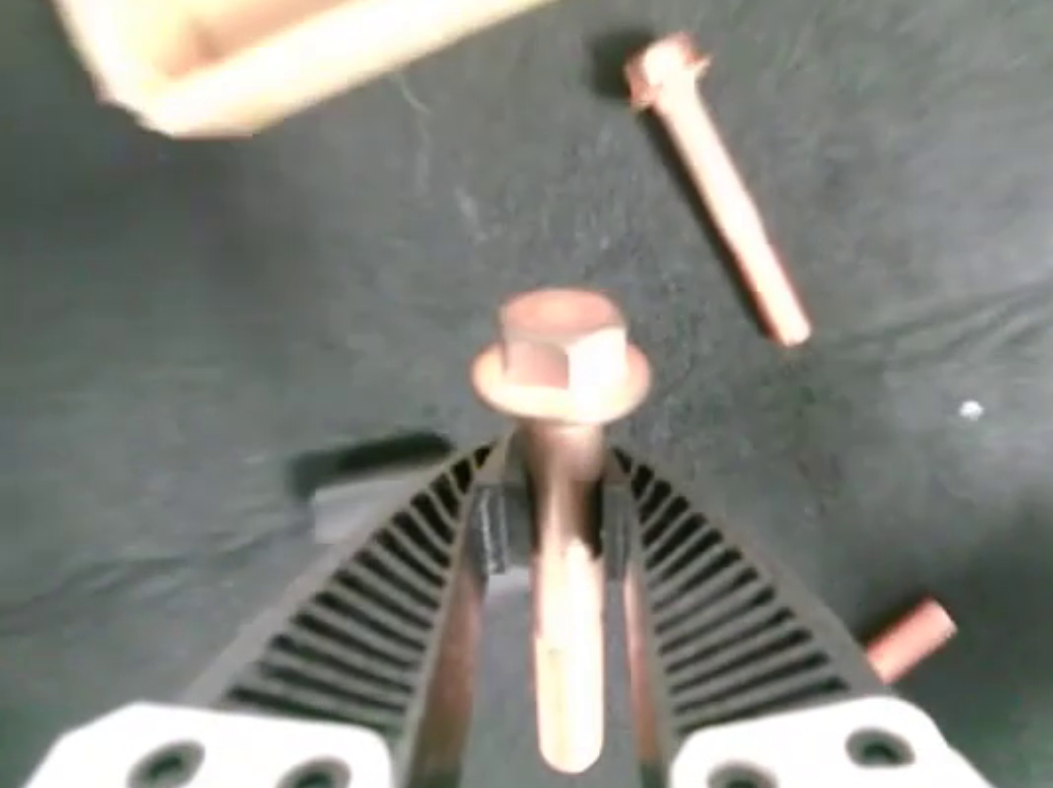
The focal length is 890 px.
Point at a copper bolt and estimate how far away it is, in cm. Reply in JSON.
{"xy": [663, 73], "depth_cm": 20.1}
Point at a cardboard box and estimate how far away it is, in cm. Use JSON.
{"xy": [221, 10], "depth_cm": 20.6}
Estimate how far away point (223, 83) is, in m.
0.173
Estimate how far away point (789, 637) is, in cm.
8.7
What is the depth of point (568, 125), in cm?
21.6
